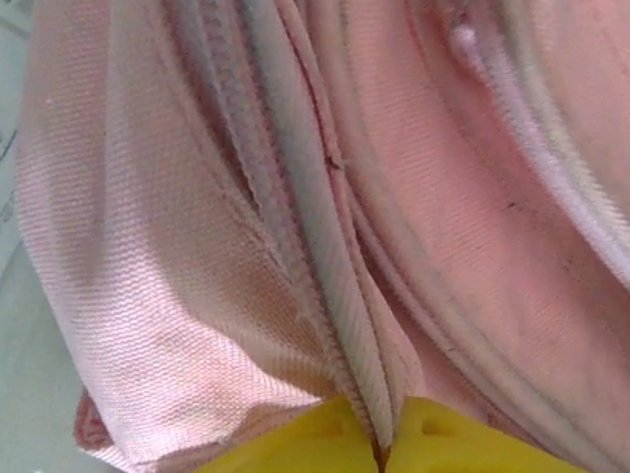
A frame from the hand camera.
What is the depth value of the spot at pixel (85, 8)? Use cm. 8.9 cm
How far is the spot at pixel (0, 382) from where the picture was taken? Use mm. 126 mm
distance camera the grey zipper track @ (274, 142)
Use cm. 8.0 cm
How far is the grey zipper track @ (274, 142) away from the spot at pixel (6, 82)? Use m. 0.063 m
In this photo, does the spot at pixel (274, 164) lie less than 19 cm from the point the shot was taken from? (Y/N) Y
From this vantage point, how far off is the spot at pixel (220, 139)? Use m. 0.084 m
